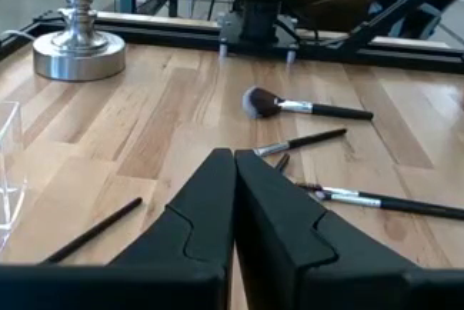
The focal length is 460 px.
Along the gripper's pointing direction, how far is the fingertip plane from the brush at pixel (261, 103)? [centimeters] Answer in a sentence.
The forward offset of the brush at pixel (261, 103) from the gripper's fingertips along the tool axis is 41.4 centimeters.
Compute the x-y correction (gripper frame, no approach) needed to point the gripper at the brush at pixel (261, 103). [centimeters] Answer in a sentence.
The in-plane displacement from the gripper axis to the brush at pixel (261, 103) amounts to 6.4 centimeters right and 14.0 centimeters down.
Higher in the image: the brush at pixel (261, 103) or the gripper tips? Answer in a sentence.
The brush at pixel (261, 103) is higher in the image.
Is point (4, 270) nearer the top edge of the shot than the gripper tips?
No.
